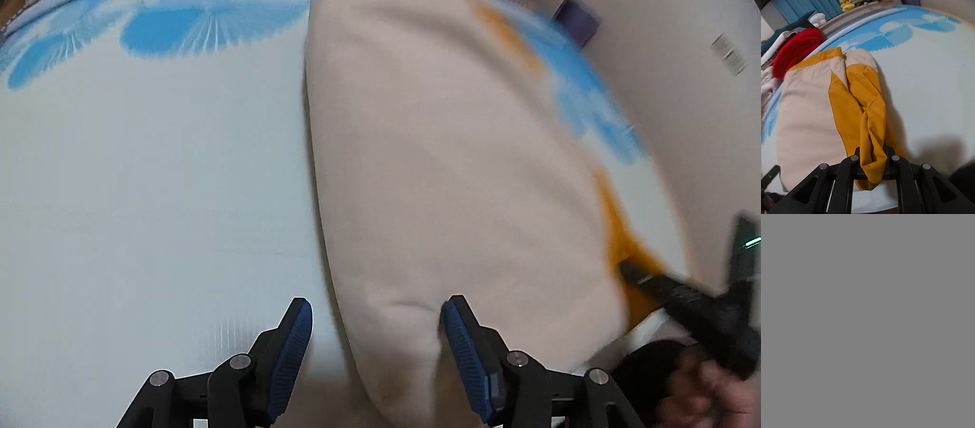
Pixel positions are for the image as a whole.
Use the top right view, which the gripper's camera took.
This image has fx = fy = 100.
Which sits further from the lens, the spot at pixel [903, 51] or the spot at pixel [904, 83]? The spot at pixel [903, 51]
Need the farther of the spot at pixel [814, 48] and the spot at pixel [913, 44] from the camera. The spot at pixel [814, 48]
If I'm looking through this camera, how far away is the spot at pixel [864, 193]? 13.6cm
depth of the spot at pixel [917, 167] 6.2cm
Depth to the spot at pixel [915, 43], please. 26.0cm
